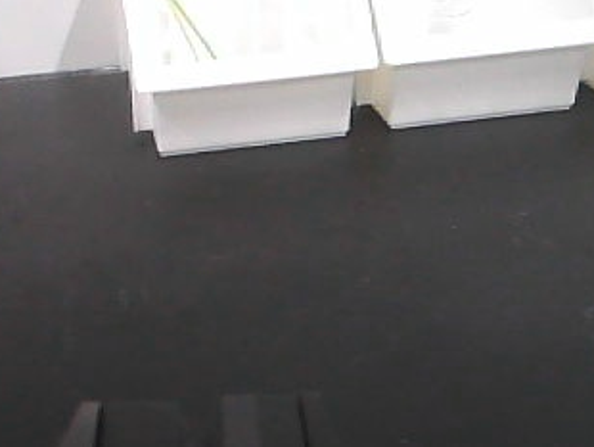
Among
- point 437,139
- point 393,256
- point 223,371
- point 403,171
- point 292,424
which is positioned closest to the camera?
point 292,424

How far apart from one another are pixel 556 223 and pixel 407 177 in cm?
9.6

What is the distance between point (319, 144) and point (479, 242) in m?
0.159

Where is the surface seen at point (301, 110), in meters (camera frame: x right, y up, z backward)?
(0.003, 0.075, -0.627)

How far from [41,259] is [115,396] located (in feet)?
0.439

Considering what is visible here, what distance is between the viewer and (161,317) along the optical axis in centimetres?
45.1

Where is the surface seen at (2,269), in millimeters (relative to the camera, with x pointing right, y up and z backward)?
(-158, -25, -495)

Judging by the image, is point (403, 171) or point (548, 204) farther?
point (403, 171)

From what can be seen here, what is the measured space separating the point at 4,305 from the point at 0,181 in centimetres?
15.4

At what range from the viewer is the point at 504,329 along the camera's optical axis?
1.447 feet

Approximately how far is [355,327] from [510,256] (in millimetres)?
105

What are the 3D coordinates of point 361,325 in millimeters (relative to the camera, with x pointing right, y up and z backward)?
(30, -47, -445)

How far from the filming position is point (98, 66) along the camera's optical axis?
797 millimetres

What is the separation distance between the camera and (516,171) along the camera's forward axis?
59.0 cm

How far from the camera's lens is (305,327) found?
0.444 meters

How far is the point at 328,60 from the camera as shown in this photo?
1.965 feet

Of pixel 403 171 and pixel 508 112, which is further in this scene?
pixel 508 112

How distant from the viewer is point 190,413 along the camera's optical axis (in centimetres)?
38.9

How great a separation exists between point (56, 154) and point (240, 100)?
0.132 metres

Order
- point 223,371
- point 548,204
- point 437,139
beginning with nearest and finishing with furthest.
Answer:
point 223,371 < point 548,204 < point 437,139

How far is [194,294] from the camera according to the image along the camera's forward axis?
47.1 centimetres

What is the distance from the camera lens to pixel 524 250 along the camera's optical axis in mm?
505

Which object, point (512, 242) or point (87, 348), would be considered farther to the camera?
point (512, 242)
